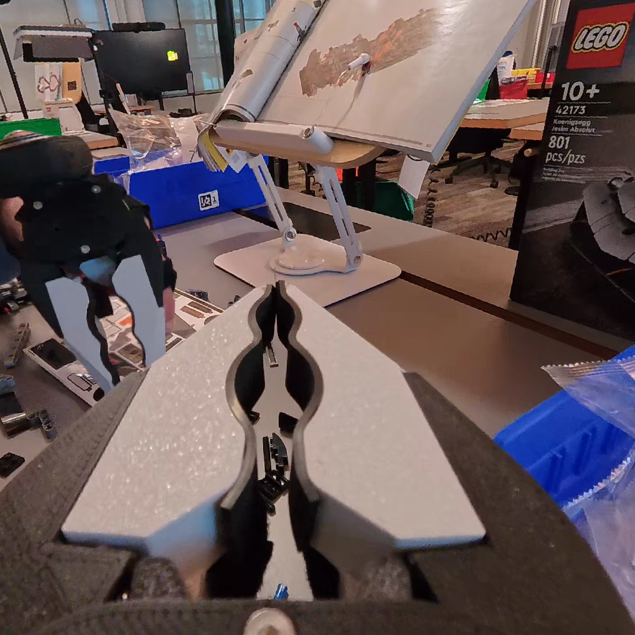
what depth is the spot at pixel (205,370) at about 0.09 m
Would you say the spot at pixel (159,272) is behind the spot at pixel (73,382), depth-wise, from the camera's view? no
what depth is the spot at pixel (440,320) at about 0.46 m
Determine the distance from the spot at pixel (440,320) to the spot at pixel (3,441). about 0.40 m
